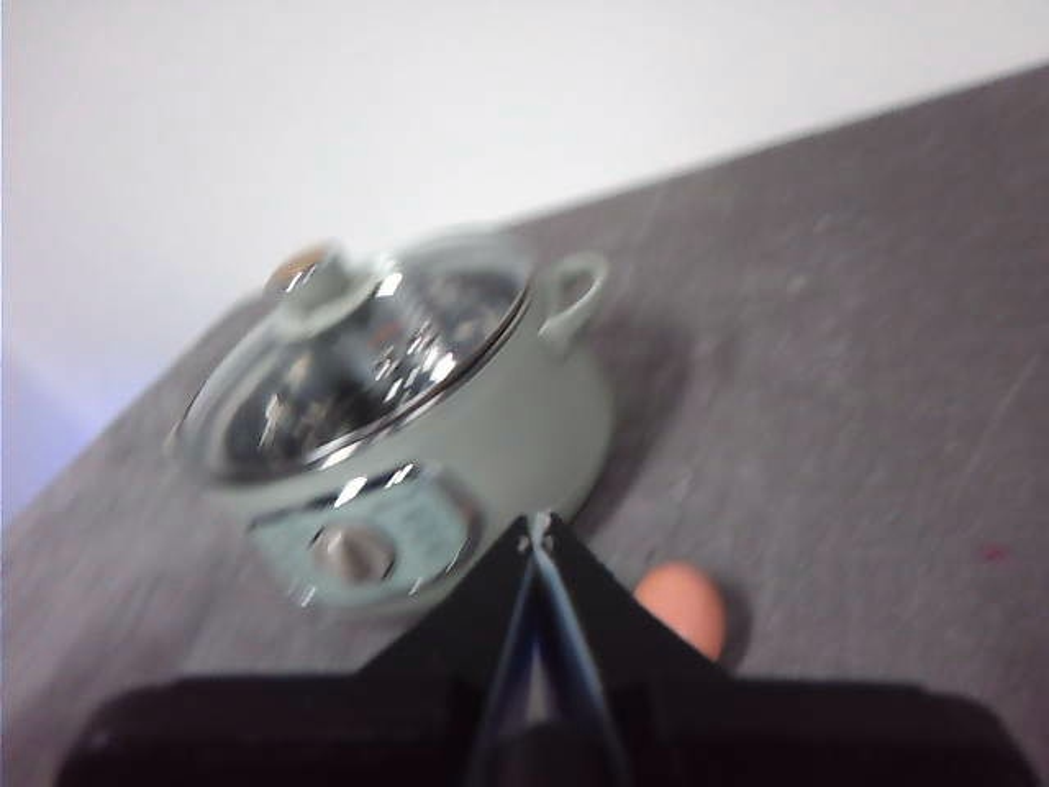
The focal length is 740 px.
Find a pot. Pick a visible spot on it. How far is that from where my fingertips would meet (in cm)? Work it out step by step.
Where the fingertips would meet: pixel (536, 533), depth ≈ 13.4 cm
Pot: pixel (445, 445), depth ≈ 35.7 cm
Forward = object depth - fingertip depth = 35.7 - 13.4 = 22.3 cm
Right of the fingertips ≈ -4.5 cm
Down from the fingertips ≈ 0.0 cm
Straight-line distance = sqrt(forward^2 + right^2 + down^2) = sqrt(22.3^2 + (-4.5)^2 + 0.0^2) = 22.7 cm
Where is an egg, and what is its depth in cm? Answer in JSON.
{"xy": [687, 605], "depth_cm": 32.9}
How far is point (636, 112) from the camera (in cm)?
77.9
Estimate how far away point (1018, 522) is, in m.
0.327
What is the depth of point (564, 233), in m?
0.787
